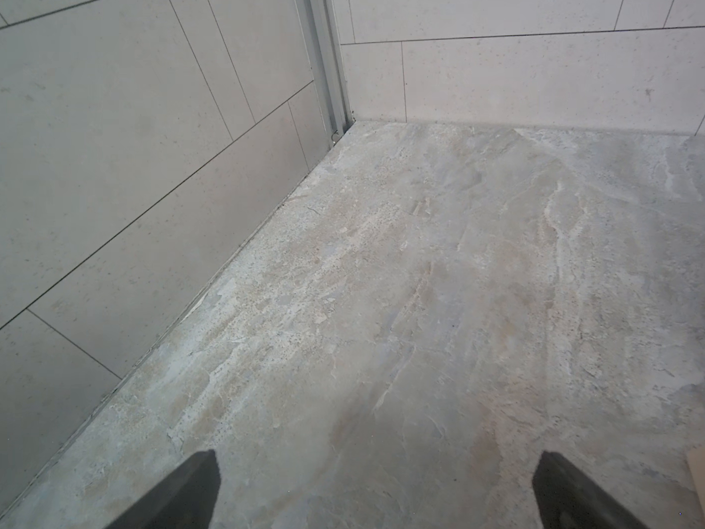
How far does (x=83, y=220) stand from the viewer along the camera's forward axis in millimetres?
236

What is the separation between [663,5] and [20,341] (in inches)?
21.34

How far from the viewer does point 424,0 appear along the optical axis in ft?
1.161

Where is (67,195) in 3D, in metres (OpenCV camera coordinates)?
(-0.177, -0.041, 0.227)

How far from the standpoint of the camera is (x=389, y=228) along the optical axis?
28.3 centimetres

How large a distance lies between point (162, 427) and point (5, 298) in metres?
0.115

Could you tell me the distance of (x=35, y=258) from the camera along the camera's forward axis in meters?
0.219

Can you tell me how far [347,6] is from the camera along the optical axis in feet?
1.272

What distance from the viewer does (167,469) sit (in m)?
0.187

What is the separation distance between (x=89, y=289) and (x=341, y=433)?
0.198 m

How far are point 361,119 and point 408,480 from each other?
41.3 centimetres

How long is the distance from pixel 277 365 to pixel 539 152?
0.977 ft

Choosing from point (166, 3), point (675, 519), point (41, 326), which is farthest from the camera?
point (166, 3)

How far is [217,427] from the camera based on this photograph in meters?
0.198

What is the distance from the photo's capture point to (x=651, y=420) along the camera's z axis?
14.8 centimetres

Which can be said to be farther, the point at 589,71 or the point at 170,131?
the point at 589,71

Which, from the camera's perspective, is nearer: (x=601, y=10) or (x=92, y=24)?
(x=92, y=24)

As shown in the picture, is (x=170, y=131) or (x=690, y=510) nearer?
(x=690, y=510)

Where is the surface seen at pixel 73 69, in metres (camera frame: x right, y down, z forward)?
(-0.167, -0.110, 0.218)

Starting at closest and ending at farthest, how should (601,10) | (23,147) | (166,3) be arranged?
(23,147), (166,3), (601,10)

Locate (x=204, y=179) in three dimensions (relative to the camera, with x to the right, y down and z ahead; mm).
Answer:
(-125, -68, 299)

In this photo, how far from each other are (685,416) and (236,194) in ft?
1.138

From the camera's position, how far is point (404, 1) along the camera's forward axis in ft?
1.195
